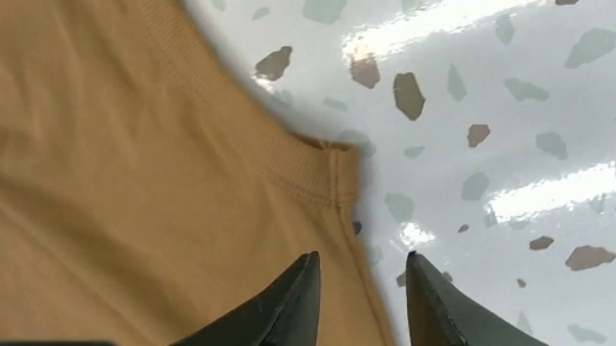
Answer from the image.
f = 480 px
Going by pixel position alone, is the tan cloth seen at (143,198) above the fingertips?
yes
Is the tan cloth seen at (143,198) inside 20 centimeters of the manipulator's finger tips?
yes
